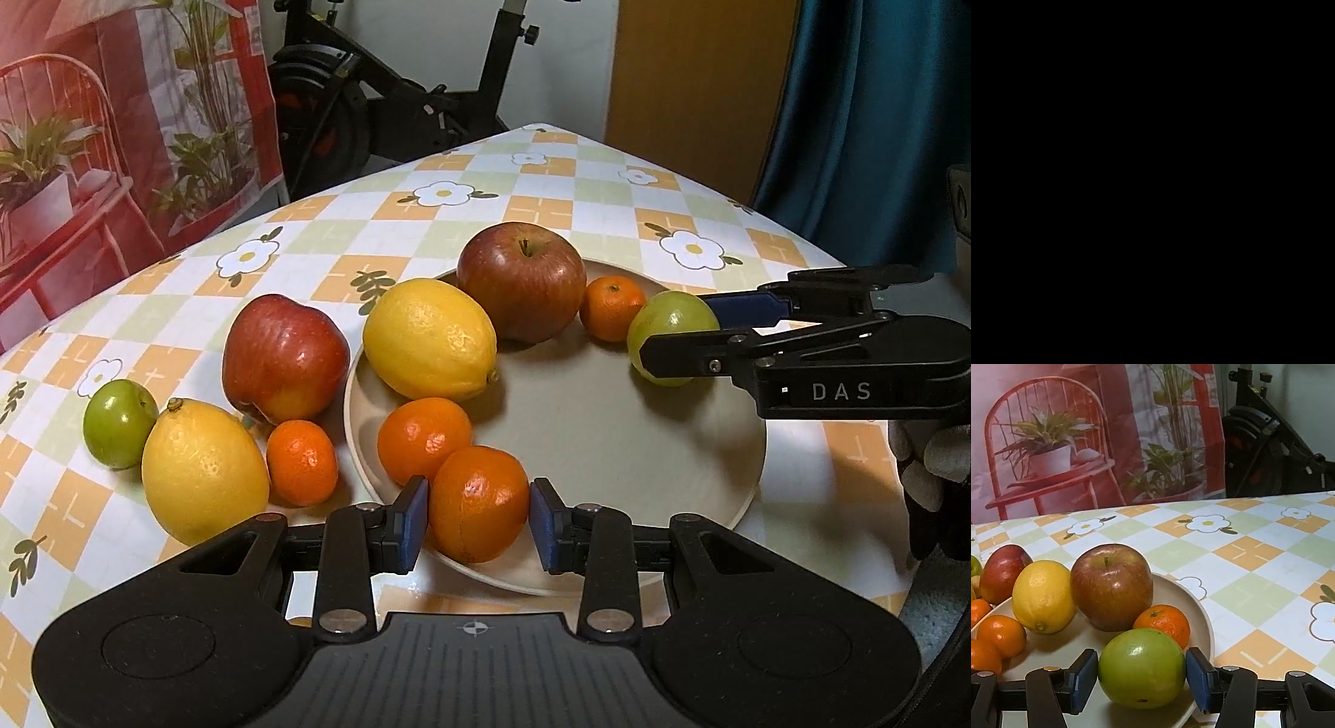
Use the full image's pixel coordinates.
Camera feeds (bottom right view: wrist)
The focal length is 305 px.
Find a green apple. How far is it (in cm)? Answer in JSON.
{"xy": [1142, 673], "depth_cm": 12.5}
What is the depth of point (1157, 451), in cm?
105.3
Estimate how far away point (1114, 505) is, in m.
1.070
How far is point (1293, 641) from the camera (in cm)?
19.3
